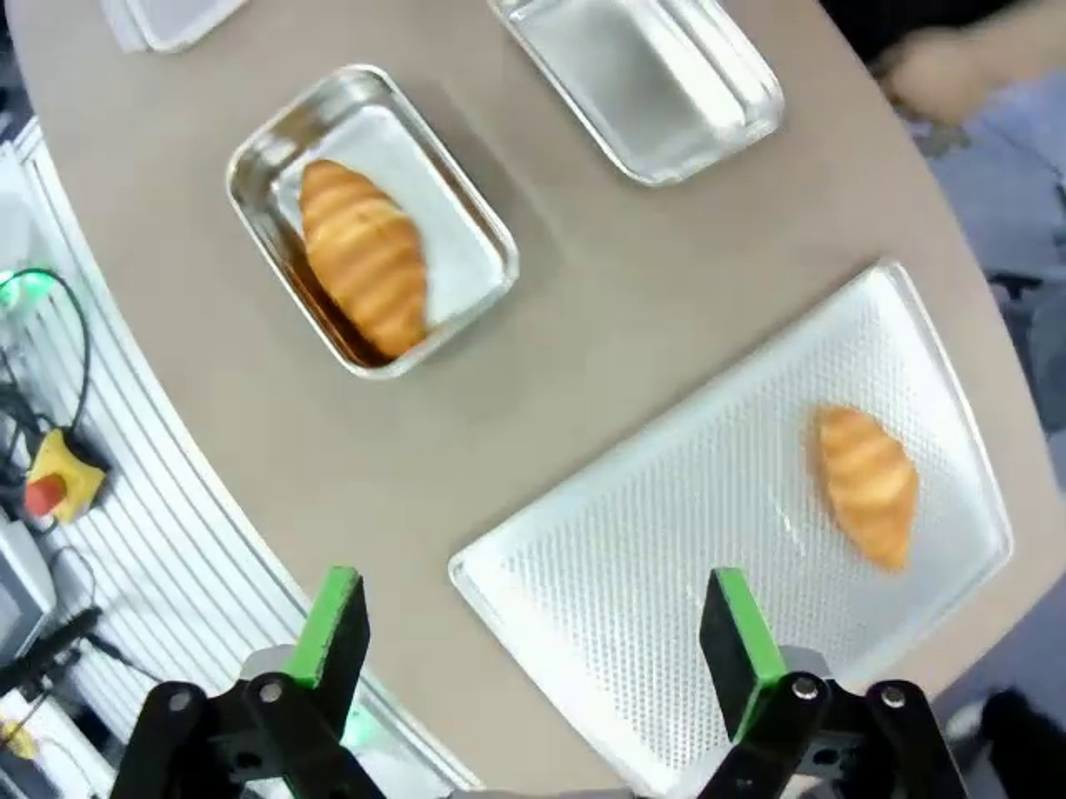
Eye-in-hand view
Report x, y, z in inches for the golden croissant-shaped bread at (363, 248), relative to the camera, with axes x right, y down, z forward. [-4.1, -3.9, 13.8]
